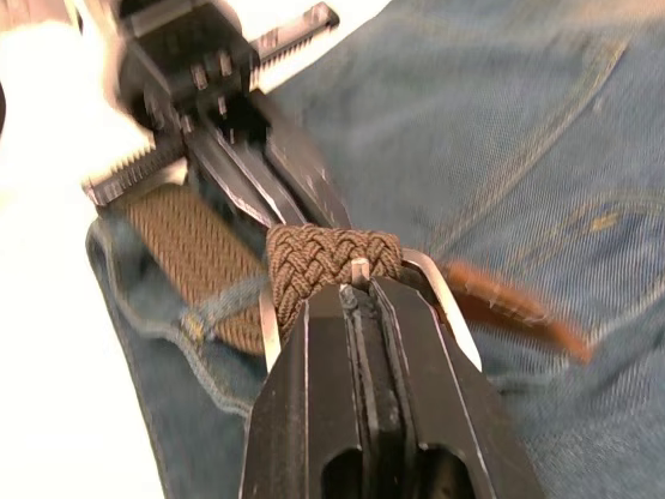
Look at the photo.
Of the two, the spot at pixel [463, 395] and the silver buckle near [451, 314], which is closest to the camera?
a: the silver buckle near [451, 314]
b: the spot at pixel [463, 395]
b
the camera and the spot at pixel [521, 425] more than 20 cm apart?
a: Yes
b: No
b
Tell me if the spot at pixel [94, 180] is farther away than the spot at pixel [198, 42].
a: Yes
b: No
a
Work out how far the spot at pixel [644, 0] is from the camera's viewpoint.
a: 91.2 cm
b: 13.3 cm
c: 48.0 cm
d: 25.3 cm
d
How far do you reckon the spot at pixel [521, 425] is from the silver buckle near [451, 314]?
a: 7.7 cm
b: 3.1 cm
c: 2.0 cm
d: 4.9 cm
a
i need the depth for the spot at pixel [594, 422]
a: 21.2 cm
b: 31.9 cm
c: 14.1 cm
c
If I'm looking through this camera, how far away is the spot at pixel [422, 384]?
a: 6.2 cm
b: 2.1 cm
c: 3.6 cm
a
